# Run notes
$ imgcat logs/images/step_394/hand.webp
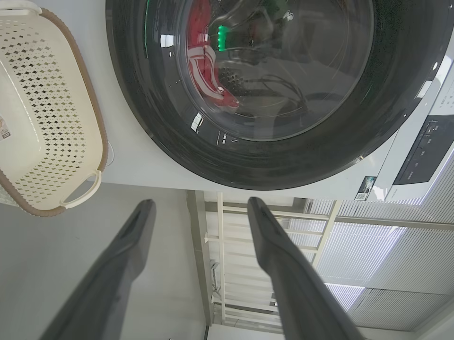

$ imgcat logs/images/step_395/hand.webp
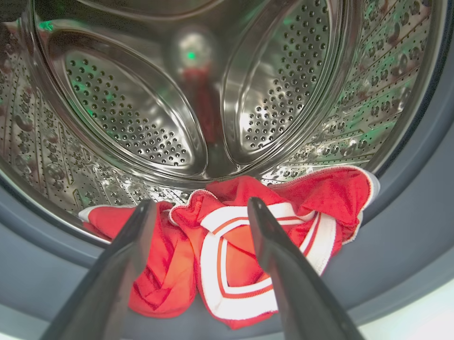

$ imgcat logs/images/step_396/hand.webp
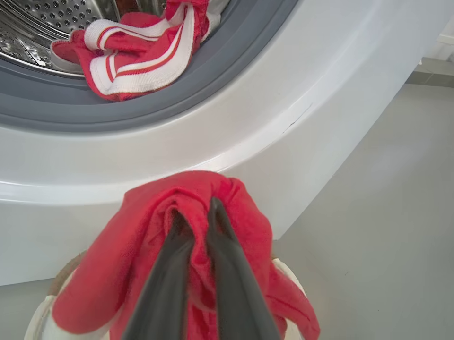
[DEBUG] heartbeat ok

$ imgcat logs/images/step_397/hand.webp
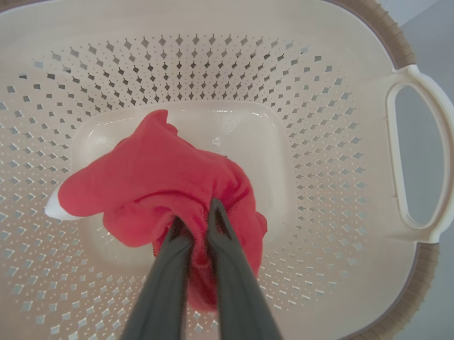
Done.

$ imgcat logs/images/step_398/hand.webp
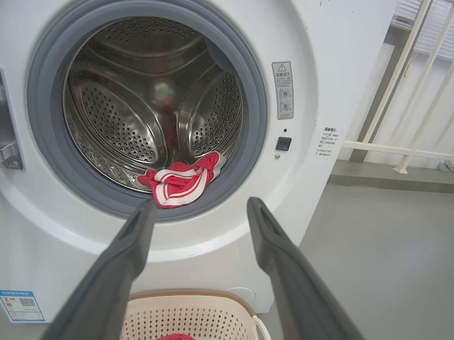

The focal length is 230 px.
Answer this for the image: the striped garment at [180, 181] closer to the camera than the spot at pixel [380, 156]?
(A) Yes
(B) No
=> A
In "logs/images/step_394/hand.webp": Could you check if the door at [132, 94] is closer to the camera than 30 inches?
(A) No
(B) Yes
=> B
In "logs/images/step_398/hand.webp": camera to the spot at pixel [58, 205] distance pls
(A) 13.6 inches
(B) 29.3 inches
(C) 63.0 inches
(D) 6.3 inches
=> A
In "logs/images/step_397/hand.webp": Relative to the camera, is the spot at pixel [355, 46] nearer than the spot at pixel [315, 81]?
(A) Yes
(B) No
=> A
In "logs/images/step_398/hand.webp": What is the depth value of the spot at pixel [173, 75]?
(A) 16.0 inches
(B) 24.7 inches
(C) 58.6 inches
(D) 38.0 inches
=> B
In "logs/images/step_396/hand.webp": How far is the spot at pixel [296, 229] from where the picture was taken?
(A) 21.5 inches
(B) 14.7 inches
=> A
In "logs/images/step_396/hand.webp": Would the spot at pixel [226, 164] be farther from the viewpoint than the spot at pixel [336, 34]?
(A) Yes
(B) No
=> A
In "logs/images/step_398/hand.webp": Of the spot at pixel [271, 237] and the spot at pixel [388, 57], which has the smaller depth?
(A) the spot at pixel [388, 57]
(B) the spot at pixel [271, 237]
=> B
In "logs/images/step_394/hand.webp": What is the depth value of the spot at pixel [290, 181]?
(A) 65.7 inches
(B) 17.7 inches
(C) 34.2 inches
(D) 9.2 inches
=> B
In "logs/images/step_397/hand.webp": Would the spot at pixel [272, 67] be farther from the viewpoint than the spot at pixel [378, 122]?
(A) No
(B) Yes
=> B
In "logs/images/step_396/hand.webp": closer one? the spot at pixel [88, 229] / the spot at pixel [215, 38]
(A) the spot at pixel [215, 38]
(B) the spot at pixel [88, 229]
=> A
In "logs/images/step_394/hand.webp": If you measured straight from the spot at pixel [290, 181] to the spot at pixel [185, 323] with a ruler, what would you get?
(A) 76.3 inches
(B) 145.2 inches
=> A
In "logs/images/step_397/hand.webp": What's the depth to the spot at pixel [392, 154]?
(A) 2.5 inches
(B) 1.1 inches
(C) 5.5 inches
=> C
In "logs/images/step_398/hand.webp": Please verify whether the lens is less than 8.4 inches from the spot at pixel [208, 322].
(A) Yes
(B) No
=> B
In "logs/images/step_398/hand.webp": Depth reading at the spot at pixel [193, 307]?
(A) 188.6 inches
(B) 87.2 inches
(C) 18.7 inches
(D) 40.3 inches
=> C
